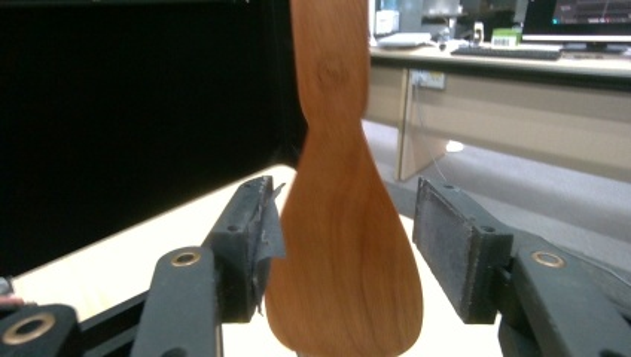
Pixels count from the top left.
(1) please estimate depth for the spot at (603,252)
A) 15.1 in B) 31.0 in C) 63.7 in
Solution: C
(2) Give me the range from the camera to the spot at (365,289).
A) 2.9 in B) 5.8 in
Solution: B
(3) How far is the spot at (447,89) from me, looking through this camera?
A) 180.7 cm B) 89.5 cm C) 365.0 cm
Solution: A
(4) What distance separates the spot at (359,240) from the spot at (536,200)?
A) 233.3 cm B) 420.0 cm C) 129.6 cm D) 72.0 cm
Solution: A
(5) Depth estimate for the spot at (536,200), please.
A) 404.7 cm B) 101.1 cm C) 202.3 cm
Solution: C
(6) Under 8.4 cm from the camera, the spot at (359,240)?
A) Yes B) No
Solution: B
